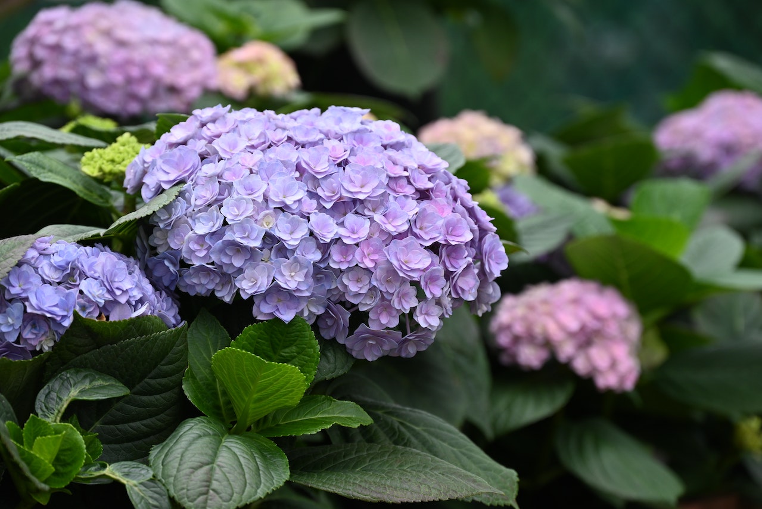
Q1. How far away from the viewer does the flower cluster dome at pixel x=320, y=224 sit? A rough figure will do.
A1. 61 centimetres

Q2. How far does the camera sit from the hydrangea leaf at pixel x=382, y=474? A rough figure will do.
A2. 60 centimetres

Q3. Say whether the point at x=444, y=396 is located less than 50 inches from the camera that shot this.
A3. yes

